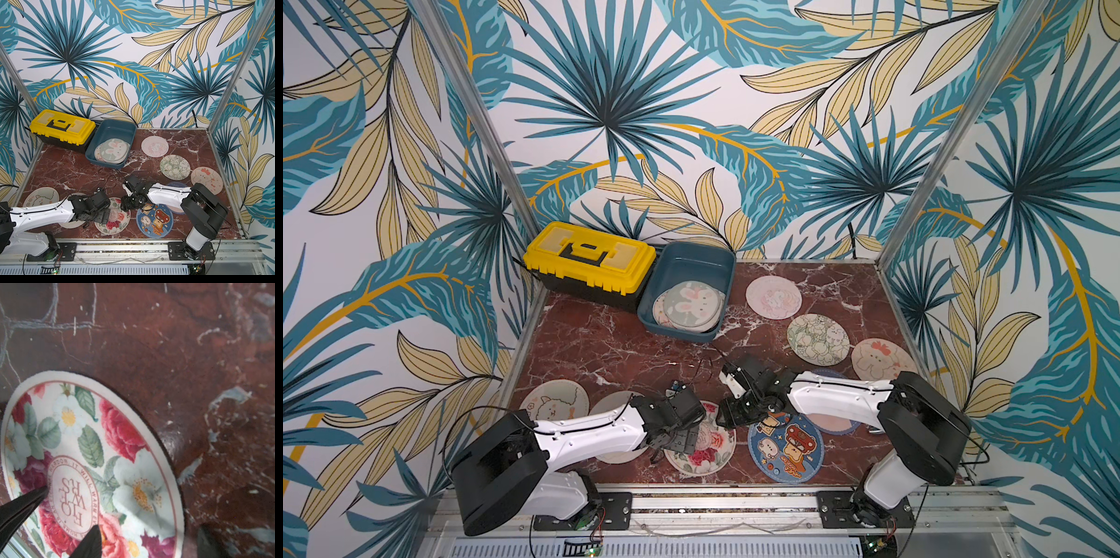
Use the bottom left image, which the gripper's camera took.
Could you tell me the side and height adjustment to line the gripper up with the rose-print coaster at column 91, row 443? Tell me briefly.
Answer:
3.8 centimeters to the left and 3.2 centimeters up, roughly.
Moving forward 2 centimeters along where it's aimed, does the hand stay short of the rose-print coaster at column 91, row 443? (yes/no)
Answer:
Yes
